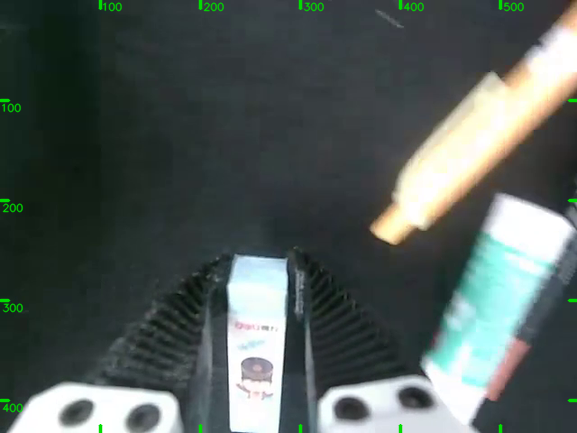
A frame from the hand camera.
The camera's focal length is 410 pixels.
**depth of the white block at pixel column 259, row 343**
around 12.6 centimetres

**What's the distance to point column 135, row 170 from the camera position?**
around 13.5 centimetres

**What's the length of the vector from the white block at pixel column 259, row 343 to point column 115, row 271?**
around 5.8 centimetres

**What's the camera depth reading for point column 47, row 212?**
around 13.9 centimetres

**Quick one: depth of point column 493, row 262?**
around 13.0 centimetres

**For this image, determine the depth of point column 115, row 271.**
around 14.5 centimetres

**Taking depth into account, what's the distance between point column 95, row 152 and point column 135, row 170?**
around 1.4 centimetres

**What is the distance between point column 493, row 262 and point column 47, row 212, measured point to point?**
around 14.7 centimetres

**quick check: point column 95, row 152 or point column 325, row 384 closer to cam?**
point column 325, row 384

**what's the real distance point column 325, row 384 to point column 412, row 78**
around 9.3 centimetres

